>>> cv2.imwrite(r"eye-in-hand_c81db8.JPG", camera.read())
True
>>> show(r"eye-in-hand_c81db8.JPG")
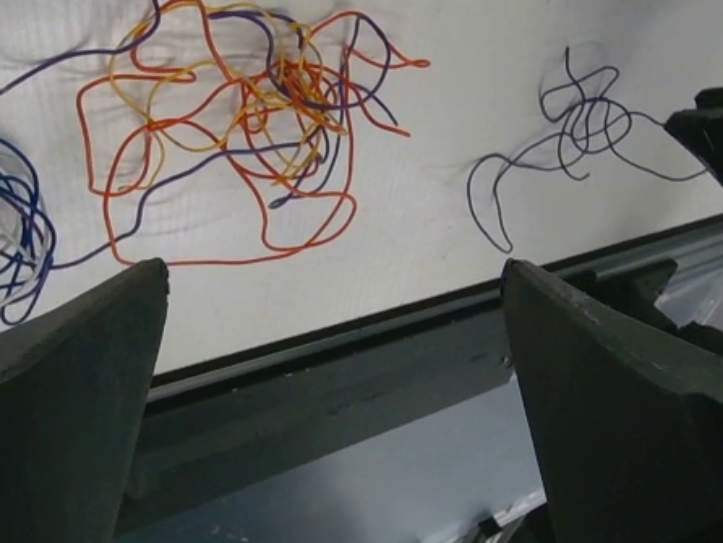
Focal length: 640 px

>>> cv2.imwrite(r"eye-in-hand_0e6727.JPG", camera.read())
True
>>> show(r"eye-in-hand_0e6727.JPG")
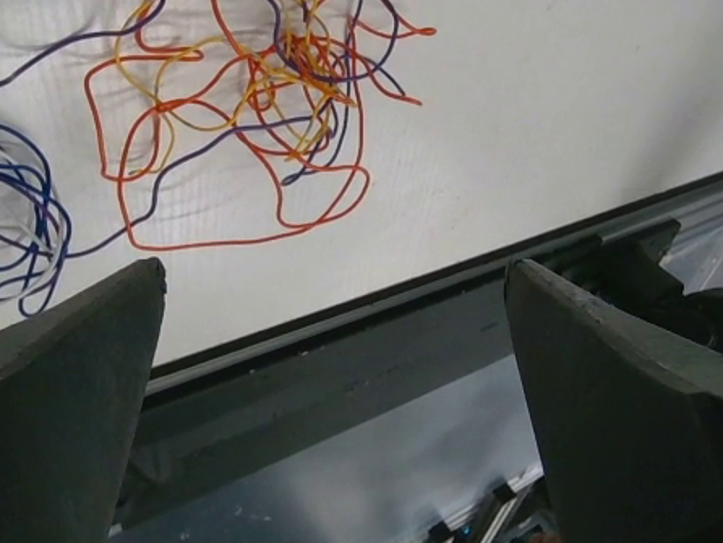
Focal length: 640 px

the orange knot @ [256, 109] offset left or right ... Left by 3.8 cm
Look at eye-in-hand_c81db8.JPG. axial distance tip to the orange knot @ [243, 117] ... 13.7 cm
